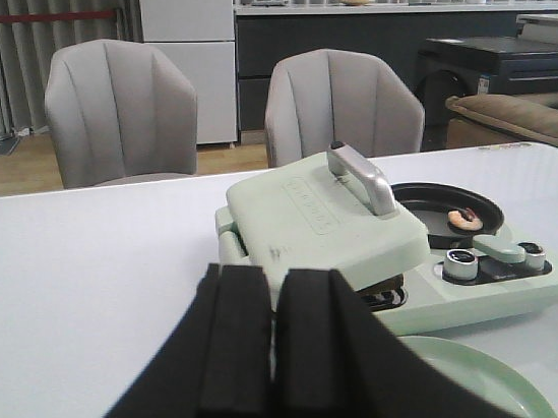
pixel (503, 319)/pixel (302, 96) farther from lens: Pixel (302, 96)
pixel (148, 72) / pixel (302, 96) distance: 0.59 m
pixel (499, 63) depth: 2.02 m
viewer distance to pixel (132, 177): 1.78 m
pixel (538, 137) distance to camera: 1.63 m
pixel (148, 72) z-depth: 1.71 m
